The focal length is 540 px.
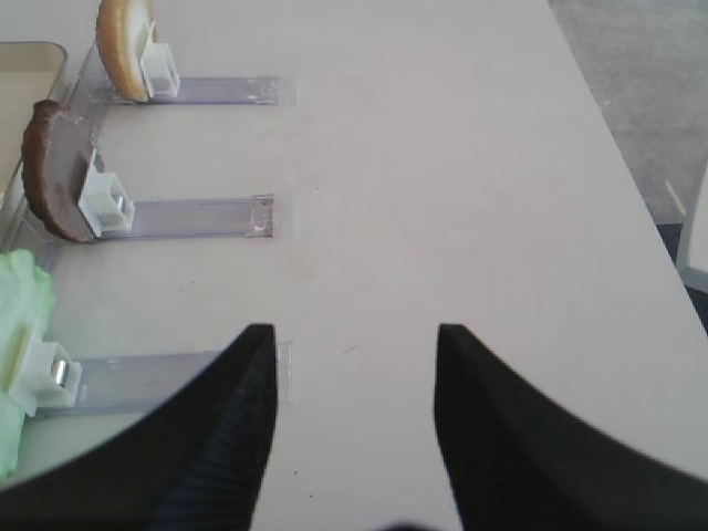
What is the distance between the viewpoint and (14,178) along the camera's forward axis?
0.41 m

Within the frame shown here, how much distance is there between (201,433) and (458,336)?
5.5cm

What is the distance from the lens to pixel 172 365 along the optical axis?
0.33 metres

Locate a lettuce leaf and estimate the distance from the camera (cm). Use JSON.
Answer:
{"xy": [17, 344], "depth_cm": 28.4}

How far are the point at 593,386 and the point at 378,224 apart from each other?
17.9cm

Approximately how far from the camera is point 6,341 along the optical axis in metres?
0.28

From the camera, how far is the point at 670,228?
1.41 metres

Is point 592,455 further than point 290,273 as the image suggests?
No

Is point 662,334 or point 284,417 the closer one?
point 284,417

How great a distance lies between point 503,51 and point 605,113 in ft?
4.75

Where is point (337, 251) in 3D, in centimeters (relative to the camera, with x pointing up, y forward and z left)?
(-0.2, 38.8, 1.4)

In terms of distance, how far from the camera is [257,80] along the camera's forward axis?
500 millimetres

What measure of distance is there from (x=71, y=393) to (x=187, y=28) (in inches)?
15.17

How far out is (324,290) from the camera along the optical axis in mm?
368

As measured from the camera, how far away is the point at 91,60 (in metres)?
0.51

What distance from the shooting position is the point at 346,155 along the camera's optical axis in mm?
446

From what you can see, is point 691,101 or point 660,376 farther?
point 691,101

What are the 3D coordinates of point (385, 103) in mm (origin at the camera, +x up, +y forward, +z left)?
(131, 488, -25)

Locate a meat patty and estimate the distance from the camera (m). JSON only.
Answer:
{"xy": [55, 170], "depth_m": 0.326}
